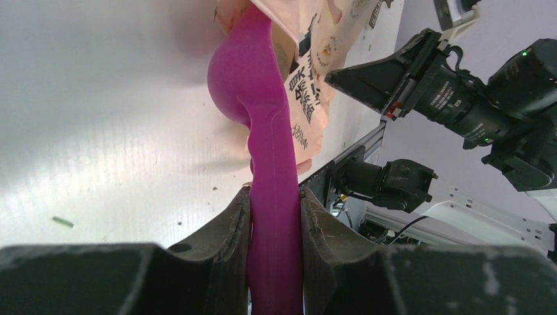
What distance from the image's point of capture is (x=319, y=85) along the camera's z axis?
14.16 inches

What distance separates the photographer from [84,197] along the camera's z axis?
0.502 feet

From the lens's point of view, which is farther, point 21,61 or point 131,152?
point 131,152

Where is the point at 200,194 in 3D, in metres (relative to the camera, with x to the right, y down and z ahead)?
(-0.066, 0.029, 0.231)

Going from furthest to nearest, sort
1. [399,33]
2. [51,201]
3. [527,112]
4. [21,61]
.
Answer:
[399,33]
[527,112]
[51,201]
[21,61]

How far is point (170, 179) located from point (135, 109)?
0.057 metres

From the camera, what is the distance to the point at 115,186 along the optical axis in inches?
6.58

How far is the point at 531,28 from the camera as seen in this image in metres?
0.580

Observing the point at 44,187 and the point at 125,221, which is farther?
the point at 125,221

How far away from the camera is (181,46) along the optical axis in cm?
18.0

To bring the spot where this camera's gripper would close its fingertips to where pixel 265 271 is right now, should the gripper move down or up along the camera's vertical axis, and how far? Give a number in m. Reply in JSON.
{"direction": "down", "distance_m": 0.026}

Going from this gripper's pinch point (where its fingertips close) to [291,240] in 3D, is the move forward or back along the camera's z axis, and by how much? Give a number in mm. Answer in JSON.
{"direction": "back", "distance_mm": 35}

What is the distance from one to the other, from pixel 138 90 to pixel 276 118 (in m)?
0.087

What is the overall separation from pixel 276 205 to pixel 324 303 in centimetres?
5.9

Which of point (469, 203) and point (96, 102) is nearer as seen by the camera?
point (96, 102)

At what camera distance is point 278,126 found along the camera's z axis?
0.138m

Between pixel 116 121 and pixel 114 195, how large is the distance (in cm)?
4.5

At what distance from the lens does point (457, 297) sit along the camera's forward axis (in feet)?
0.100

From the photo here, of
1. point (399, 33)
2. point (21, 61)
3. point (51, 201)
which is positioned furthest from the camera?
point (399, 33)

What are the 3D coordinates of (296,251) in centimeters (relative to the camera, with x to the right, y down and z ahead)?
(0.7, 3.8, 11.4)

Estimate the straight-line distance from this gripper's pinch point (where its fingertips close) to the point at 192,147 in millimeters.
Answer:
93

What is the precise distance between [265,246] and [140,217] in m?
0.115

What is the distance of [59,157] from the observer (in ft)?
0.453

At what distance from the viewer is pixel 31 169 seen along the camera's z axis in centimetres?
13.0

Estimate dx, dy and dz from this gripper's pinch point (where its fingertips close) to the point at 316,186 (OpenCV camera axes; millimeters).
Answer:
(61, 28, 307)

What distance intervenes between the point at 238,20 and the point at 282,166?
0.118 m

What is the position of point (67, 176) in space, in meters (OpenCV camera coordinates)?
(-0.109, 0.009, 0.144)
